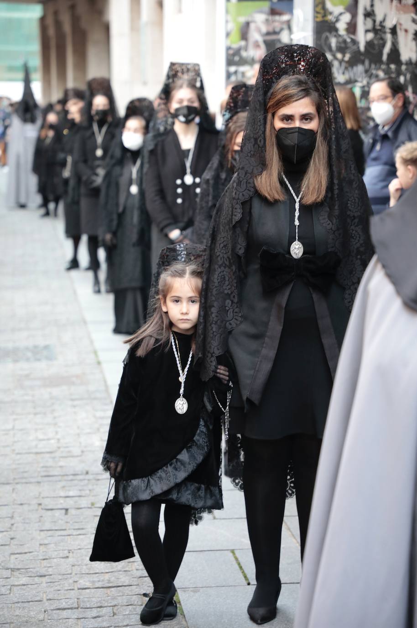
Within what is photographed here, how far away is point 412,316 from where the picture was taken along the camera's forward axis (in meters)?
4.25

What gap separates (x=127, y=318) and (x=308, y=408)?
36.2 feet

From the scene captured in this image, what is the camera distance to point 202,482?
736 cm

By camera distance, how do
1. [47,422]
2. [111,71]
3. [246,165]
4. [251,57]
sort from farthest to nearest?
[111,71]
[251,57]
[47,422]
[246,165]

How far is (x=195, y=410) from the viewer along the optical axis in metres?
7.28

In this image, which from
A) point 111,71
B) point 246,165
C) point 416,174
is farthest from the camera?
point 111,71

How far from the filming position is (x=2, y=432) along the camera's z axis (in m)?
12.5

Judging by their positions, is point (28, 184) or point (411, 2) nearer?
point (411, 2)

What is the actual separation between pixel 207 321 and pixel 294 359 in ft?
1.06

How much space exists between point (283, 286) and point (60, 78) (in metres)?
62.5

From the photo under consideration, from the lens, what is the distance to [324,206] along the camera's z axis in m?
6.88

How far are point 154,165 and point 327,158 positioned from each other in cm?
785

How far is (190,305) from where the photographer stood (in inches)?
289

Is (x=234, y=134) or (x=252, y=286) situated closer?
(x=252, y=286)

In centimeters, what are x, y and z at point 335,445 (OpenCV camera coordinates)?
(29, 30, 468)

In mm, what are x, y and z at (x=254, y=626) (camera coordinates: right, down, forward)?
(164, 1120, 7281)

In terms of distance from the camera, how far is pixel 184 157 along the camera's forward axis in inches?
566

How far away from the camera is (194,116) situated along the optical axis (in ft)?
46.3

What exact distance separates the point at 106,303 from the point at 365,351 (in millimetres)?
17139

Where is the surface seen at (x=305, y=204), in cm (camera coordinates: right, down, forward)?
(33, -37, 683)

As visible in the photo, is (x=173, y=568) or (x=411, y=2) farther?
(x=411, y=2)

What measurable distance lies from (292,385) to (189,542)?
231 cm

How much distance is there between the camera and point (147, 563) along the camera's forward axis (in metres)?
7.14
